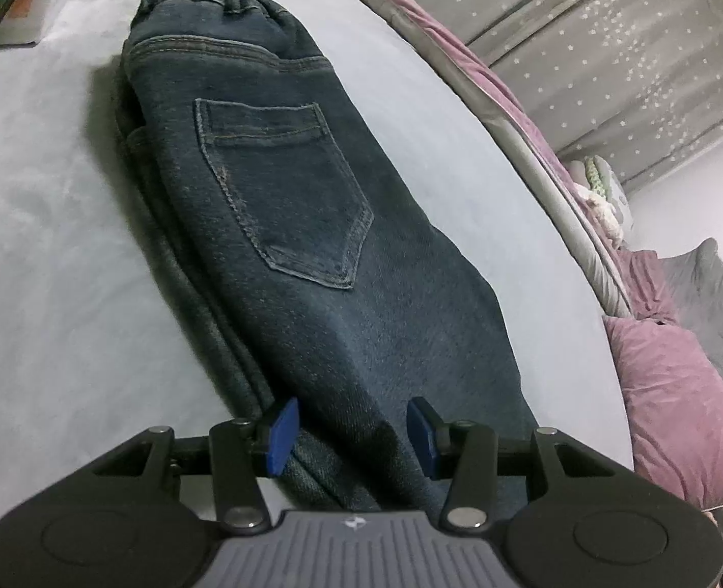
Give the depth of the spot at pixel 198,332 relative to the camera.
The depth is 15 centimeters.
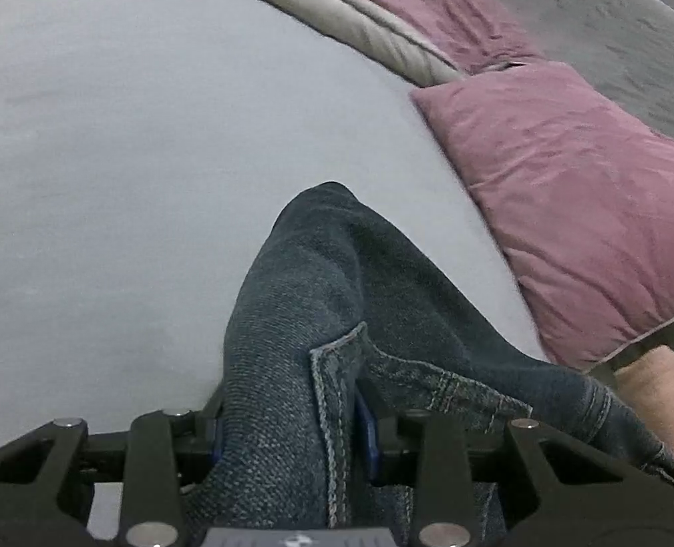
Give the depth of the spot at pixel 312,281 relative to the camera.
The depth is 16 centimeters.
